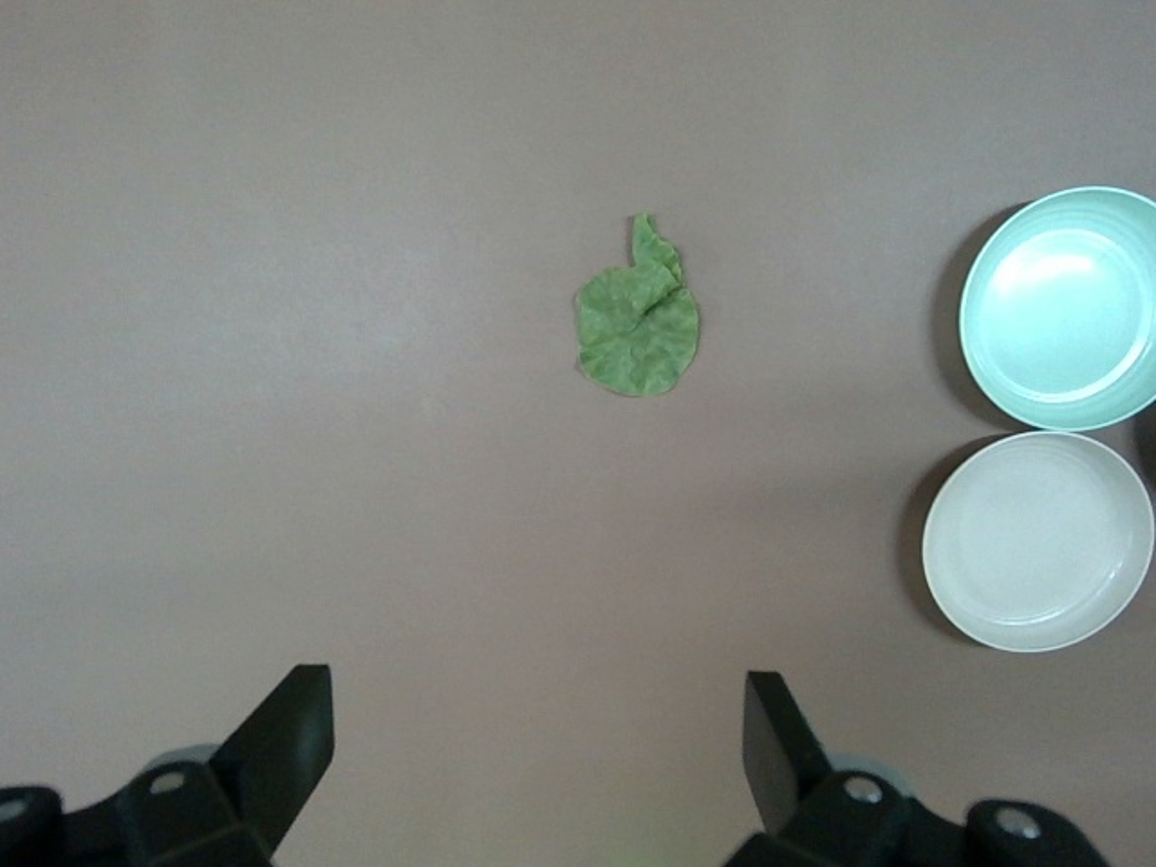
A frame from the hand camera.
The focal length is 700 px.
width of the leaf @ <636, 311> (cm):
10.6
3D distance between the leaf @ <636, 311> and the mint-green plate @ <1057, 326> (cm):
35.8
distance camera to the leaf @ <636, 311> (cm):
58.6
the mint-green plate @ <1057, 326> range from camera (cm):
58.9
